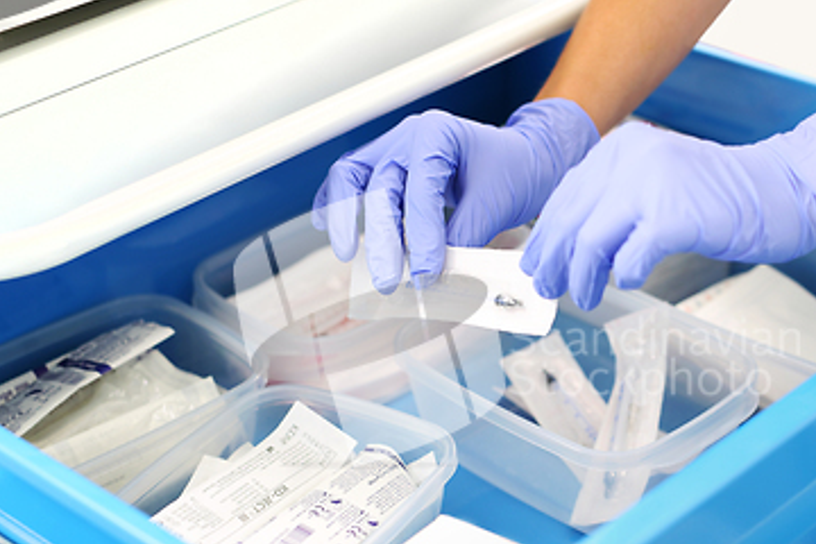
How wide is the clear plastic tray at (556, 456) from the gripper's point of view? (in centimetres) Round it.

About 12 cm.

How long is the clear plastic tray at (556, 456)? (in centimetres) Round it.

About 18 cm.

How much distance separates the camera from the purple nitrile glove at (703, 200)? (in centimetres) Round it.

About 78 cm.

What's the camera depth reading for the clear plastic tray at (556, 456)? (in centimetres) Round it.

About 80 cm.

